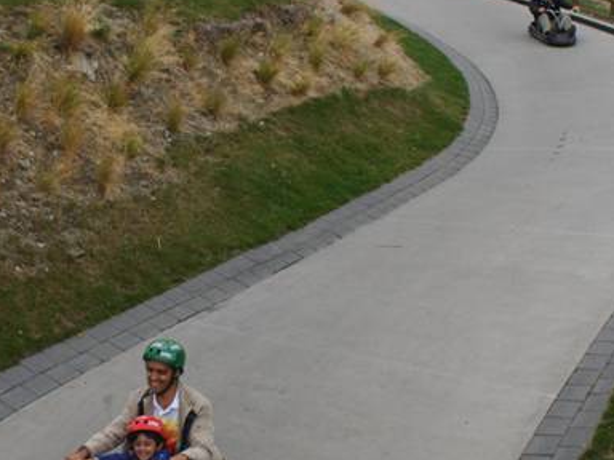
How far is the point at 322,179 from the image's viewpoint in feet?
47.6

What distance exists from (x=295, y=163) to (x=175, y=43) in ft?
8.40

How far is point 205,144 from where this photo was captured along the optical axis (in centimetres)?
1381

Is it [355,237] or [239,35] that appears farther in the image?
[239,35]

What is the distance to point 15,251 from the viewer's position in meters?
10.4

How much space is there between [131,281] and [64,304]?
903 millimetres

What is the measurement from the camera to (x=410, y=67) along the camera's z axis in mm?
20167

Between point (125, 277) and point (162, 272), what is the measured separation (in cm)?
46

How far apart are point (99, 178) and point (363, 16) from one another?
10.5 m

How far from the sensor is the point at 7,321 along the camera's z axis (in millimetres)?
9673

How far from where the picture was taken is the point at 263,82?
52.3 feet

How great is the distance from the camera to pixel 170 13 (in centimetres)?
1579

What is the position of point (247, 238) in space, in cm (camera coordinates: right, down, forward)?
(-70, 10, 1245)

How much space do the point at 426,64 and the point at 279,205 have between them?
882 centimetres

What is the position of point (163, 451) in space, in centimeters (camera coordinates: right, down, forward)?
(-94, 145, 707)

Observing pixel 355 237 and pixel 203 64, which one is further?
pixel 203 64

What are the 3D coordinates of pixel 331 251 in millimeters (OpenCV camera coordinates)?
(273, 247, 12581)

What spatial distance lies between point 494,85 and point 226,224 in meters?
10.4

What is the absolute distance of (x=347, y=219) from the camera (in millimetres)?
13666

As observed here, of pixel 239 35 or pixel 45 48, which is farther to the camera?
pixel 239 35

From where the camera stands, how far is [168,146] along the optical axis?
1334cm
